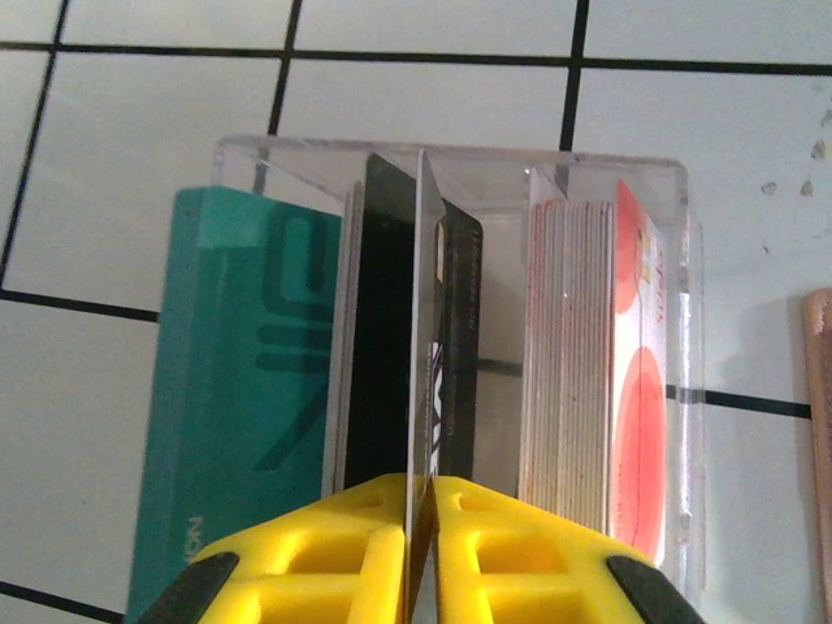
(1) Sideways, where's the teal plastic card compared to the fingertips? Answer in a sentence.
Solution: In the left-right direction, the teal plastic card is displaced from the claw by 3.6 centimetres to the left.
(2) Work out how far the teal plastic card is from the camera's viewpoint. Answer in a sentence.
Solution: The camera depth at the teal plastic card is 10.1 centimetres.
